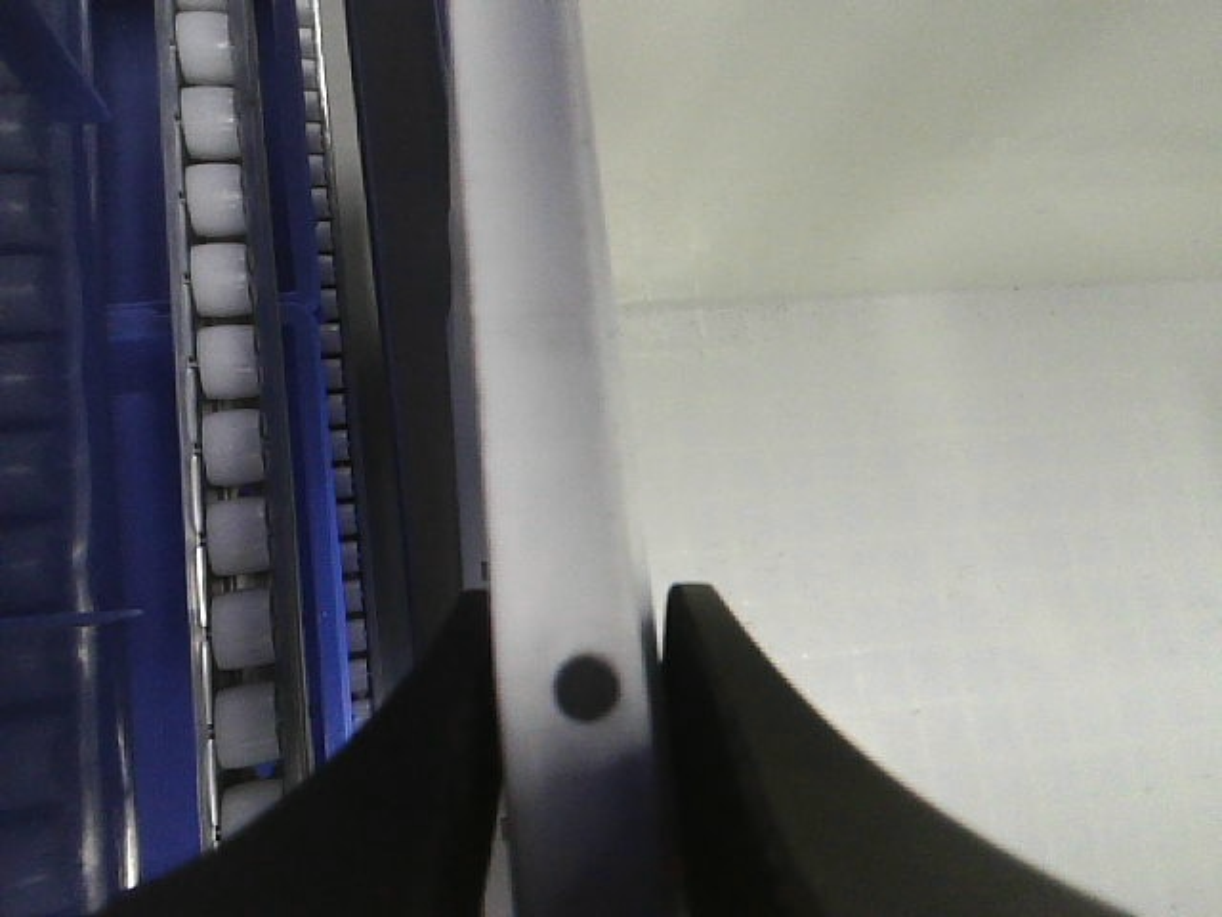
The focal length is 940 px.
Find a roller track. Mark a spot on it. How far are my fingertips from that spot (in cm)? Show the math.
Where the fingertips would meet: pixel (591, 655), depth ≈ 12.0 cm
Roller track: pixel (230, 440), depth ≈ 37.8 cm
Ahead = object depth - fingertip depth = 37.8 - 12.0 = 25.8 cm
Right of the fingertips ≈ -14.4 cm
Down from the fingertips ≈ -2.2 cm
Distance = √(ahead² + right² + down²) = √(25.8² + (-14.4)² + (-2.2)²) = 29.6 cm
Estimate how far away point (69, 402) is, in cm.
35.9
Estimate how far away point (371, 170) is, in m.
0.354
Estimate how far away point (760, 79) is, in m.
0.205
